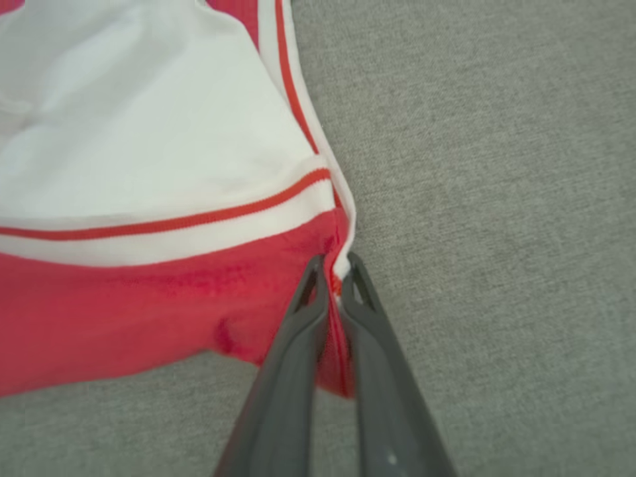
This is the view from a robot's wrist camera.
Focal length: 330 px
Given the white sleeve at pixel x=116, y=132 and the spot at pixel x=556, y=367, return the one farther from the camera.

white sleeve at pixel x=116, y=132

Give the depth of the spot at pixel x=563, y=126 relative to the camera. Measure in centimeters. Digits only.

12.1

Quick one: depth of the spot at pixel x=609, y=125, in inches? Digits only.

4.7

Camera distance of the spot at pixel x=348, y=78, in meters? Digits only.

0.131

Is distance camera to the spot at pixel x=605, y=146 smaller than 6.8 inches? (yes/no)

yes

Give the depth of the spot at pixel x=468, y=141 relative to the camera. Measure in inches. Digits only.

4.8

